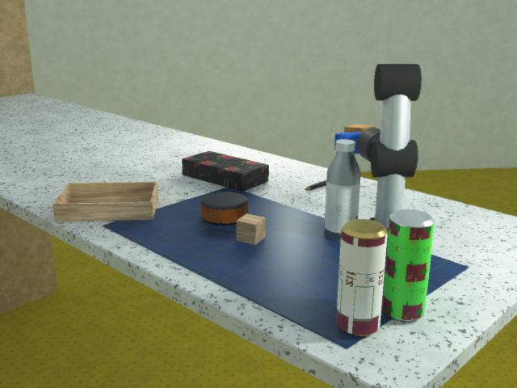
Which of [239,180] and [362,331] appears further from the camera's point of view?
[239,180]

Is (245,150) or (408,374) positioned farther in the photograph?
(245,150)

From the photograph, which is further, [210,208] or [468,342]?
[210,208]

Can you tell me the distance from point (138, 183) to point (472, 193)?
303.9 cm

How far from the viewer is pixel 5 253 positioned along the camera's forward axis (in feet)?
7.715

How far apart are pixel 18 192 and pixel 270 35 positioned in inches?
112.04

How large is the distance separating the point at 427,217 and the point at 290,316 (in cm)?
21.1

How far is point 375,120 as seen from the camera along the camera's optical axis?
4.088 m

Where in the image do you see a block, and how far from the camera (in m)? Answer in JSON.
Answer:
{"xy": [250, 229], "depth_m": 0.976}

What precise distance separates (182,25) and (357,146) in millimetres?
2851

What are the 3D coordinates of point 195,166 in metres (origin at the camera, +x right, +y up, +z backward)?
(-0.135, 0.059, -1.294)

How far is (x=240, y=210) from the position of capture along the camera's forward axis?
41.60 inches

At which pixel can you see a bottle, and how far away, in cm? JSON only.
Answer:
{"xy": [342, 190], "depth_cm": 96.6}

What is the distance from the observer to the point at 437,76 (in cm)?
403.4

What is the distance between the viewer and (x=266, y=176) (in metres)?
1.280

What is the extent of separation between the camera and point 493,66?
4053 millimetres

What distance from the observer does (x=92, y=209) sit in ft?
3.501

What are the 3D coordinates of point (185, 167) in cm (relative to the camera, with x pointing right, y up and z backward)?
(-15.8, 5.7, -131.4)

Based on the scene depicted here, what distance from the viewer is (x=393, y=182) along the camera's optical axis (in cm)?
93.3
